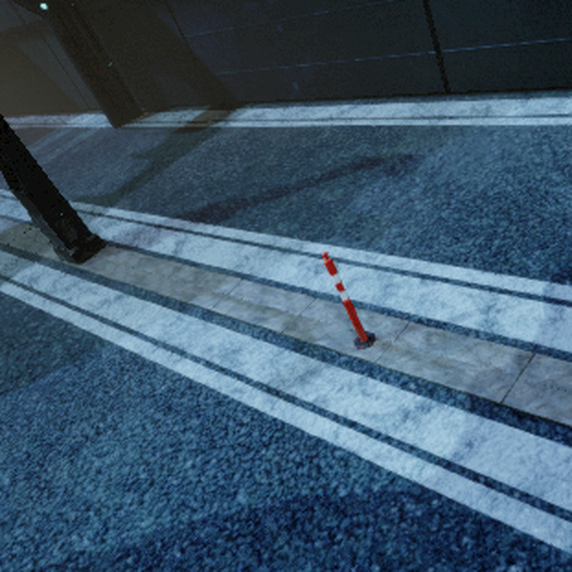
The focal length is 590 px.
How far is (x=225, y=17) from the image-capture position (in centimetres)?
1165

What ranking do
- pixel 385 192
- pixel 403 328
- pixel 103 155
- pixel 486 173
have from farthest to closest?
pixel 103 155, pixel 385 192, pixel 486 173, pixel 403 328

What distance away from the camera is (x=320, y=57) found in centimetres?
1054

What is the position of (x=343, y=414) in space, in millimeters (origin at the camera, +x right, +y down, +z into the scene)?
(475, 1061, 4709)

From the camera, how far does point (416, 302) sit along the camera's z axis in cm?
548

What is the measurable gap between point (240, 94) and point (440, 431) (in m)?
10.1

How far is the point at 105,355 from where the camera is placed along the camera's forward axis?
23.3 feet

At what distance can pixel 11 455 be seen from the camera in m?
6.28

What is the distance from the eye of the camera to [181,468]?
505cm

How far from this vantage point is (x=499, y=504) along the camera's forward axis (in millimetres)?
3455

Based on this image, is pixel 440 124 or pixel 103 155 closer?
pixel 440 124

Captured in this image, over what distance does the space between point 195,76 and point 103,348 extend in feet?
26.4

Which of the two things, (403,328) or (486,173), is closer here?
(403,328)

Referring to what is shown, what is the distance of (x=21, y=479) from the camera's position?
19.3 feet

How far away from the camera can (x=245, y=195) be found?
916cm

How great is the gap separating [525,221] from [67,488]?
16.4 feet

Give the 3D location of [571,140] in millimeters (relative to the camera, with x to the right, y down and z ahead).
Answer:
(3322, -1684, 6618)

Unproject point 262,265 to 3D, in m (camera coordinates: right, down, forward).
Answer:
(-0.24, -0.20, 7.29)

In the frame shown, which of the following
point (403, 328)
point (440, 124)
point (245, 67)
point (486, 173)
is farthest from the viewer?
point (245, 67)

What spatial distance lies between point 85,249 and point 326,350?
5.21m

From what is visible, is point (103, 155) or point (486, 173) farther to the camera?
point (103, 155)

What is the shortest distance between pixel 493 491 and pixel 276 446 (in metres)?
1.86

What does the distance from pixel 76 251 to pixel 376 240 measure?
4.81 meters
